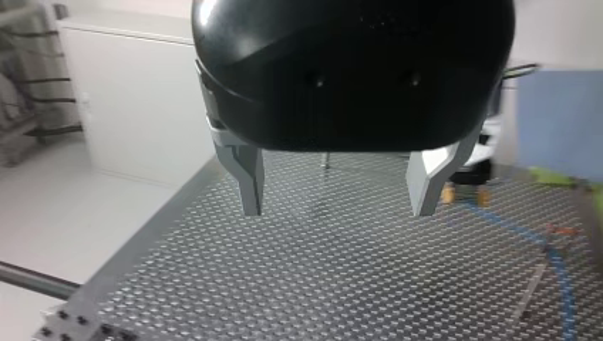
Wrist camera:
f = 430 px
Query: So how far away from us is point 347,263 in this picture, in cm? Answer in JSON.
Result: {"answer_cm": 71.0}
Query: Which is further off, point 543,26 or point 427,300? Answer in JSON.
Result: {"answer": "point 543,26"}
Query: What is the distance between the camera and point 393,201, in cm? Answer in JSON.
Result: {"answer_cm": 86.6}
Query: What's the z-distance of point 589,128 from the camera, in cm? Answer in JSON.
Result: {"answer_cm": 106.6}
